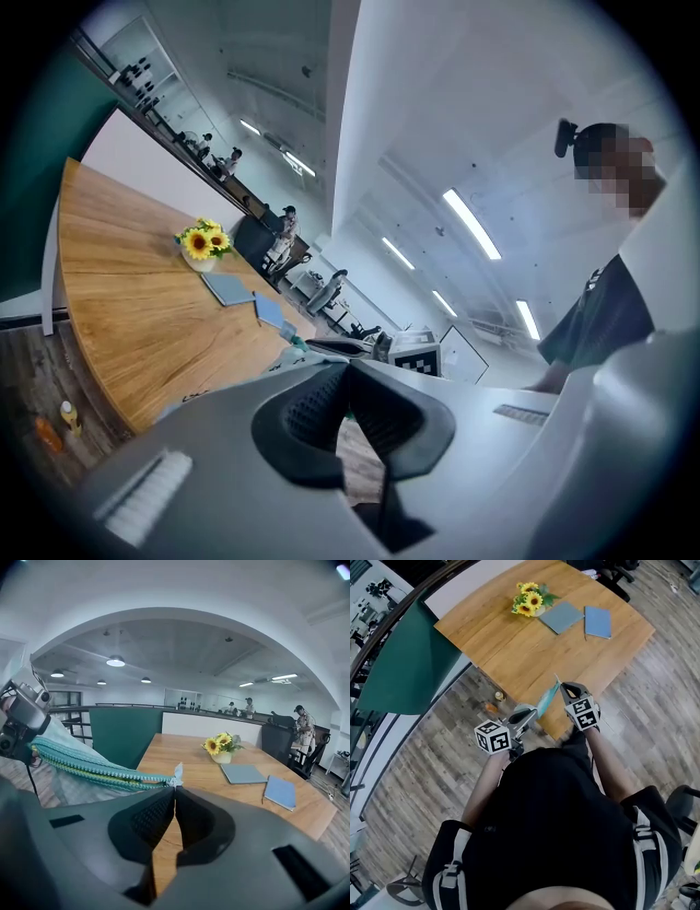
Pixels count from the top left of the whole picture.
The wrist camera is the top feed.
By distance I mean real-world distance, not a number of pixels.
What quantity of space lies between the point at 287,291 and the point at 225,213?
3.93 m

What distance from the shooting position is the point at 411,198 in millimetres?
3098

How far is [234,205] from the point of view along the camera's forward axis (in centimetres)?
94.6

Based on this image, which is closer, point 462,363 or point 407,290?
point 462,363

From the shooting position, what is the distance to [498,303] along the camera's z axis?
10.833 feet

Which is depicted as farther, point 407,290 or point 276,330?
point 407,290

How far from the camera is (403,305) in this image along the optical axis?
17.446 feet

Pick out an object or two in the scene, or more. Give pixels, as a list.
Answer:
- pouch (293,342)

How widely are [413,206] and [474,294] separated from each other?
289.6 centimetres

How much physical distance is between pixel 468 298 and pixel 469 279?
90.2cm

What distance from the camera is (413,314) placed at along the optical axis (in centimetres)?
533.7

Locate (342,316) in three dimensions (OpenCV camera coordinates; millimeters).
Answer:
(-239, 1191, 5036)

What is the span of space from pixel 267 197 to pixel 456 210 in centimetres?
508.5

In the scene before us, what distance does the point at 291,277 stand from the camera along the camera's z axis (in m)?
4.92

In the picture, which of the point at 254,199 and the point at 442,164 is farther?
the point at 254,199

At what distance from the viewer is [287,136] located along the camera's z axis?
3.61 metres

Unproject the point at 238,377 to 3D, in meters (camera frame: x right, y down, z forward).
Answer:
(-0.252, 0.223, 0.299)

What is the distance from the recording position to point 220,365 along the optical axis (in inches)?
10.99
